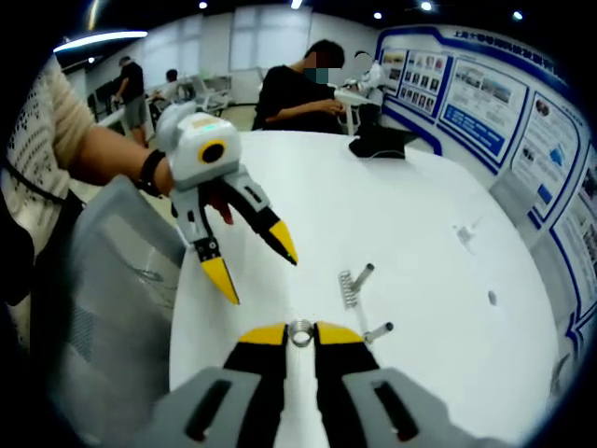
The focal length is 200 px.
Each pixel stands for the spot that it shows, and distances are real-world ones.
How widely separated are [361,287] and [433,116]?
117.46 inches

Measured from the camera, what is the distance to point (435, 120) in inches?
76.87

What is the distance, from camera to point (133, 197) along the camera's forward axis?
0.191 metres

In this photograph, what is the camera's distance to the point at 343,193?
0.414 meters

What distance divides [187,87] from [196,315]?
14.184 ft

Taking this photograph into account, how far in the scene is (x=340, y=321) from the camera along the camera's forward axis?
0.758 feet

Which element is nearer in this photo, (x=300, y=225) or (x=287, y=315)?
(x=287, y=315)

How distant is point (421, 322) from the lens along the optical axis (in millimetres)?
231

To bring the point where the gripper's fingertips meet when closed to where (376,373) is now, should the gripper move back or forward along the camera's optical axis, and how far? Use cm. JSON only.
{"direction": "back", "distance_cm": 7.5}

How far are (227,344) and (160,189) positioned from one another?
0.206 metres

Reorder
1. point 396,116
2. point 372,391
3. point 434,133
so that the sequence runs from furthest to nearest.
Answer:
point 396,116
point 434,133
point 372,391

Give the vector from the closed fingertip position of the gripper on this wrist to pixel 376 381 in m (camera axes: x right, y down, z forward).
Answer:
(0.020, -0.013, -0.078)

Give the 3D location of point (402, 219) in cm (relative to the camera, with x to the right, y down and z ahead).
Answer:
(21.4, -2.4, 37.9)

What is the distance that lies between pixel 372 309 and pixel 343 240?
125mm

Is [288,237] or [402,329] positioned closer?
[288,237]

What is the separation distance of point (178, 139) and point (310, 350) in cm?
26.1

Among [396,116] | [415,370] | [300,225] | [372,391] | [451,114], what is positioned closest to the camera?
[372,391]

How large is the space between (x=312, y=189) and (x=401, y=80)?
12.098 feet

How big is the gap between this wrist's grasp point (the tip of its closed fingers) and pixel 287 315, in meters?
0.116

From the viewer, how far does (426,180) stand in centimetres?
53.3

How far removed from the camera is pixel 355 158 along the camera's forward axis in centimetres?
54.9

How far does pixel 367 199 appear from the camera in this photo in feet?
1.351

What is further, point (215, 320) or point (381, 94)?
point (381, 94)

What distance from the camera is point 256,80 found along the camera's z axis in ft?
10.598

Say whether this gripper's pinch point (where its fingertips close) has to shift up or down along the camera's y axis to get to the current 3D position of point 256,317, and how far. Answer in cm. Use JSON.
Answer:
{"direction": "down", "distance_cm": 4.6}

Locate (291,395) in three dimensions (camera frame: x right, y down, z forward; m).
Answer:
(-0.012, 0.183, 0.162)

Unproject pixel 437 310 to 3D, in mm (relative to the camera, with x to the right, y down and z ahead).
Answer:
(221, 129, 245)
